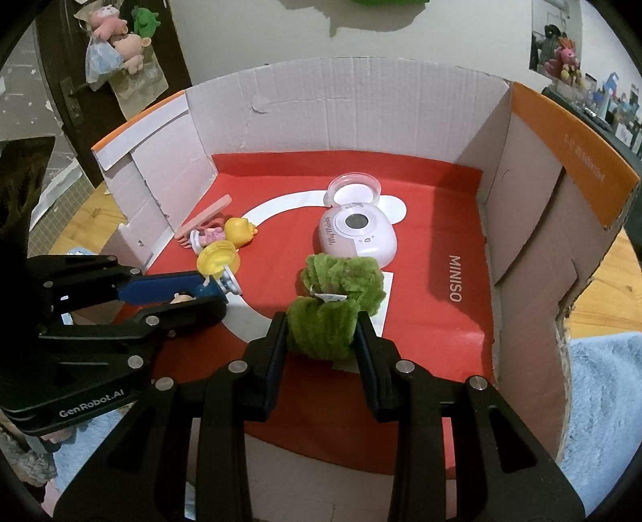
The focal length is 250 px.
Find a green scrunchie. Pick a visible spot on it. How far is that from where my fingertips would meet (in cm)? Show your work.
Where the fingertips would meet: at (321, 324), depth ≈ 12.9 cm
Green scrunchie: at (333, 305), depth ≈ 10.9 cm
Ahead = object depth - fingertip depth = 10.9 - 12.9 = -2.0 cm
Right of the fingertips ≈ 0.5 cm
Down from the fingertips ≈ -1.4 cm
Straight-line distance = √(ahead² + right² + down²) = √((-2.0)² + 0.5² + (-1.4)²) = 2.5 cm
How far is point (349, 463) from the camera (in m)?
0.08
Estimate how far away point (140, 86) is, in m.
0.75
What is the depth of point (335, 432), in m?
0.09
